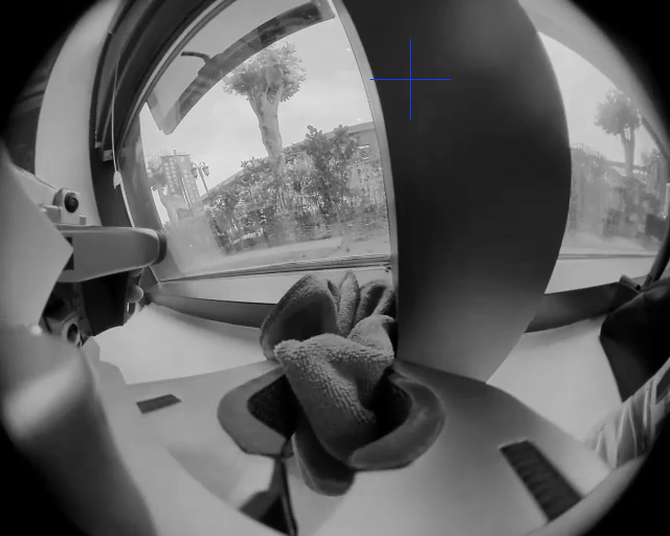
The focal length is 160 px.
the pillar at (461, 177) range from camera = 36 millimetres
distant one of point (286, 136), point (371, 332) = point (286, 136)
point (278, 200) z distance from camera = 199 millimetres
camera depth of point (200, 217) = 254 millimetres
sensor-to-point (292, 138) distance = 156 millimetres
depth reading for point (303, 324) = 88 millimetres
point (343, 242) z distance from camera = 201 millimetres
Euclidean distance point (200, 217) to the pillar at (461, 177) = 390 millimetres
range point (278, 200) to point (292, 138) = 82 millimetres
